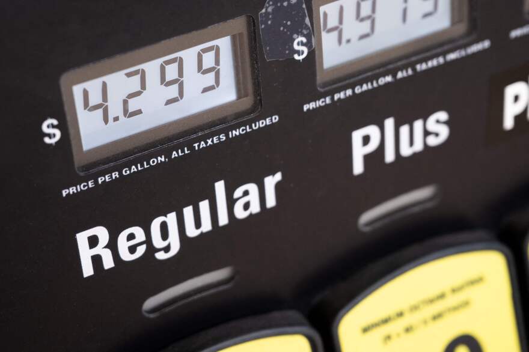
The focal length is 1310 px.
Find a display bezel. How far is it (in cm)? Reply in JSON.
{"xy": [175, 125], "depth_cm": 45.1}
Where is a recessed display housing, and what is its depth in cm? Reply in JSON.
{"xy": [160, 94], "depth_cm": 44.6}
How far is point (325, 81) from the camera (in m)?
0.476
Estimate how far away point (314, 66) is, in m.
0.469
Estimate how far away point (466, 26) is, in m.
0.502
